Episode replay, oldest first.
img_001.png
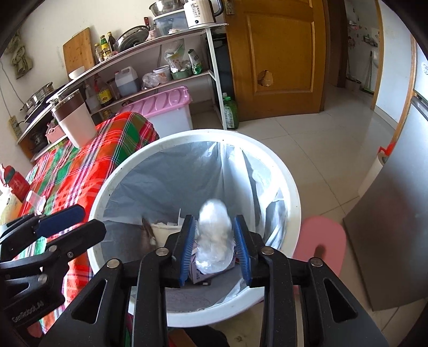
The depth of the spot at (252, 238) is 9.1 cm.
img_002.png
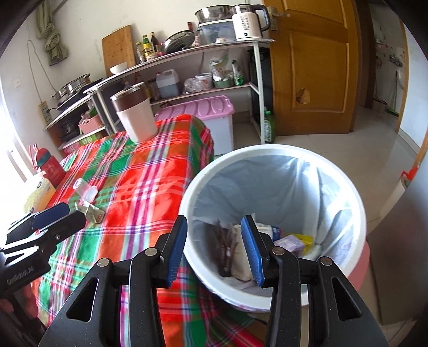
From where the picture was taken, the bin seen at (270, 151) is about 26.2 cm away.
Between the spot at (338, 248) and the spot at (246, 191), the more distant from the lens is the spot at (246, 191).
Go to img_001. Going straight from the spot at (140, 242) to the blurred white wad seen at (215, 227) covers 16.7 cm.
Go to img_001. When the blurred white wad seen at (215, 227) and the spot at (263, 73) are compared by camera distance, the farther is the spot at (263, 73).
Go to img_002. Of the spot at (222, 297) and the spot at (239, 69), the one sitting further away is the spot at (239, 69).
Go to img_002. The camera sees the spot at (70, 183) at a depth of 31.5 cm.
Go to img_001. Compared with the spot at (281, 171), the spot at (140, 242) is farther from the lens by 5.7 cm.
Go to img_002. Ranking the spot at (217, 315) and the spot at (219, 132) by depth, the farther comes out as the spot at (219, 132).
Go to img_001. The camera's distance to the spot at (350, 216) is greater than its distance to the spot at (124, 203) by 25.5 cm.
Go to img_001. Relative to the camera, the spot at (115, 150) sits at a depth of 27.3 cm.
